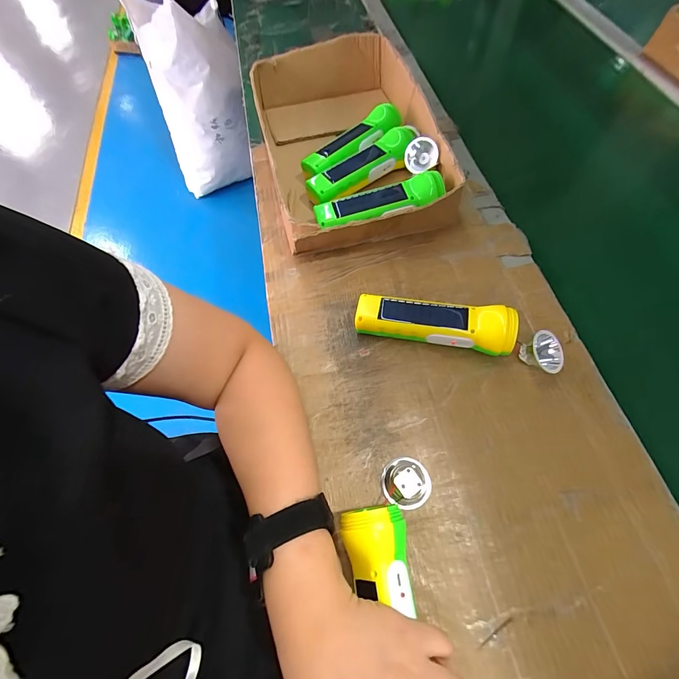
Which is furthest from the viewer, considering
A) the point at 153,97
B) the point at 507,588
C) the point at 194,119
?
the point at 153,97

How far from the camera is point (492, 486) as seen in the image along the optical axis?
316mm

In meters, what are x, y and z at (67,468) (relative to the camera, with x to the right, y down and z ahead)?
(-0.123, 0.058, 0.159)

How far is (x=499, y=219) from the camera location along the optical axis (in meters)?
0.459

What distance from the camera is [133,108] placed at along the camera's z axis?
2123 millimetres

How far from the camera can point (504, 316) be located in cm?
34.0

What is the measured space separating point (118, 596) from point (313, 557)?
0.112 metres

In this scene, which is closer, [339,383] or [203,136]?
[339,383]

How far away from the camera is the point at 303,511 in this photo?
256mm

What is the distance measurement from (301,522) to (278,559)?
0.087 feet

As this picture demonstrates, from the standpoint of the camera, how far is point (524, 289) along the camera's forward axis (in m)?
0.409

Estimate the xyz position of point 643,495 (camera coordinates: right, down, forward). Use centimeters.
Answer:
(27.7, 14.1, 30.6)

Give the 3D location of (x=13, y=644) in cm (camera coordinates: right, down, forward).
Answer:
(-11.8, 11.0, 13.0)

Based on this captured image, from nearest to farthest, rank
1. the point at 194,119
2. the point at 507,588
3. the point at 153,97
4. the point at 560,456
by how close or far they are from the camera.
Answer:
the point at 507,588
the point at 560,456
the point at 194,119
the point at 153,97

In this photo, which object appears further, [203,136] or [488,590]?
[203,136]

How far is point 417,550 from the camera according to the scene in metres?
0.297

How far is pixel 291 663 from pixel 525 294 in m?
0.408

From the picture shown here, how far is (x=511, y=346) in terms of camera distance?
342mm

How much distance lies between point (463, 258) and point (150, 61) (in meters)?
1.441

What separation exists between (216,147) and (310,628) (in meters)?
1.544

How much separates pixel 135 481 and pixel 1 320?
3.79 inches

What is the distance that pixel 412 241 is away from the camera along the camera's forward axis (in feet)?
1.467

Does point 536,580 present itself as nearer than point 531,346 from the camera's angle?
Yes
